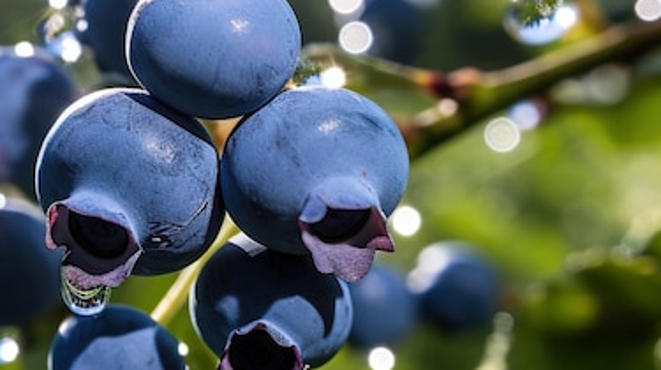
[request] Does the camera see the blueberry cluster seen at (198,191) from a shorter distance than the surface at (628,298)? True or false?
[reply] true
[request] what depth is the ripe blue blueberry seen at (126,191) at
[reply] 0.143 metres
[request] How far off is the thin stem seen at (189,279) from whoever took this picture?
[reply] 0.168 metres
